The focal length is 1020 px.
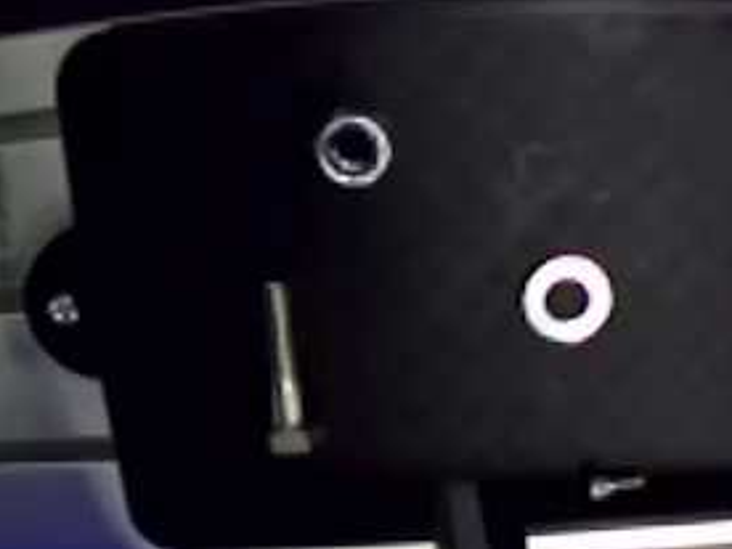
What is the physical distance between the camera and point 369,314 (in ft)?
0.907

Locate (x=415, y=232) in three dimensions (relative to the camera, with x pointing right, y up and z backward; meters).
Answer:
(0.013, 0.011, -0.269)

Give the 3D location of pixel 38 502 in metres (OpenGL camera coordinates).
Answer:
(-0.104, -0.070, -0.304)

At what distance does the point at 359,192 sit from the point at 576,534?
116 mm

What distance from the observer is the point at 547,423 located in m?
0.286

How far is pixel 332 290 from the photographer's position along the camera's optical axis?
0.274 meters

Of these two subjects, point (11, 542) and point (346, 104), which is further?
point (11, 542)

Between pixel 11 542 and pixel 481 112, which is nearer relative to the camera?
pixel 481 112

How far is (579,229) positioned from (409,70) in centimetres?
6.2

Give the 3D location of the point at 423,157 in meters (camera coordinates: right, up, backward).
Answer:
(0.015, 0.030, -0.262)

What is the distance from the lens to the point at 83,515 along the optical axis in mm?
305

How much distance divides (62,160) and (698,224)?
17.3 centimetres

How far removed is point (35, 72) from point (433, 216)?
4.47 inches

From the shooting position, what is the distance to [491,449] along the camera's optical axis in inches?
11.39

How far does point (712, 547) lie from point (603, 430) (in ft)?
0.215

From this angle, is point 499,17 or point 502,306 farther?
point 502,306

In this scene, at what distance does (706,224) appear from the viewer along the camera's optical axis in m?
0.266

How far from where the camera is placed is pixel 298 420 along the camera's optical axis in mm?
274

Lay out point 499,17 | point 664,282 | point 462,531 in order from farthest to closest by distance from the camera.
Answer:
point 664,282
point 499,17
point 462,531

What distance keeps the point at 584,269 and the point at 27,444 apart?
0.574ft

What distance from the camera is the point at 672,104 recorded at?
256mm

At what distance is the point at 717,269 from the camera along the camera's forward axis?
0.885 ft

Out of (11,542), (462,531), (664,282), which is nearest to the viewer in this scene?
(462,531)
